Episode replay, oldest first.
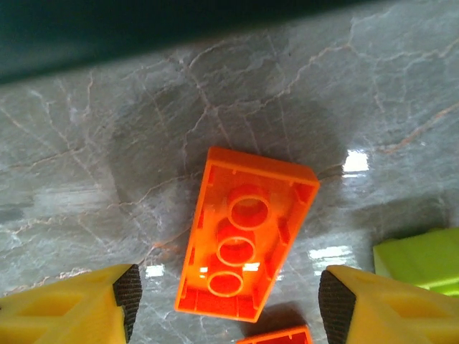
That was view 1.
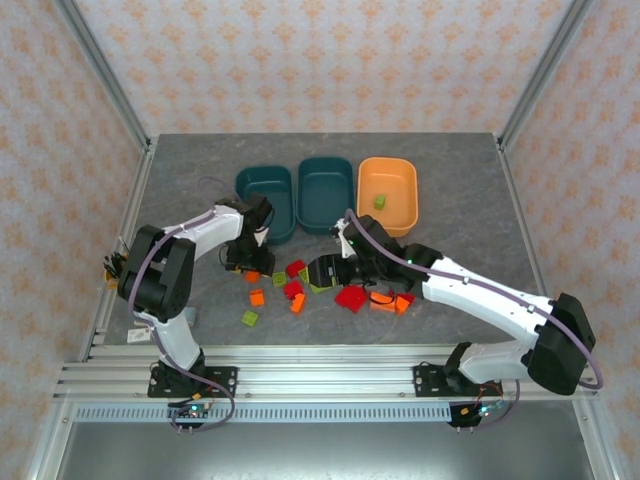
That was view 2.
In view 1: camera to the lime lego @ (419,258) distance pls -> About 9.2 cm.
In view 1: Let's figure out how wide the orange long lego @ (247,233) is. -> 3.2 cm or so.
